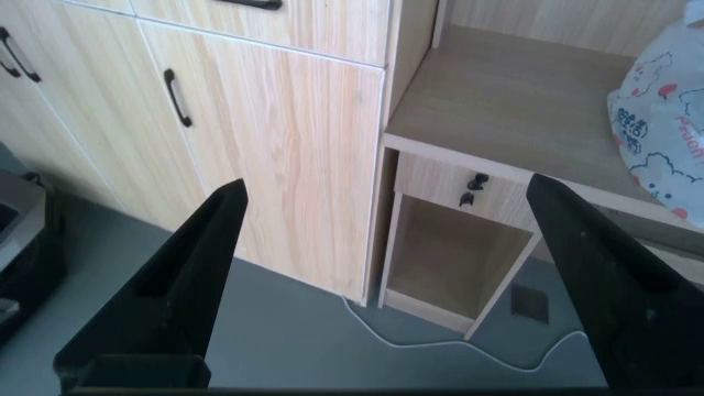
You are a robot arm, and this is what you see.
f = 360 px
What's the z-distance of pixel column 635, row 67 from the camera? 607 mm
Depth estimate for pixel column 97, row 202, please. 1432 mm
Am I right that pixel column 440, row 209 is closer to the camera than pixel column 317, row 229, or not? no
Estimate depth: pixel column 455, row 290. 1064 mm
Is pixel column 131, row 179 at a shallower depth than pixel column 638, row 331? no
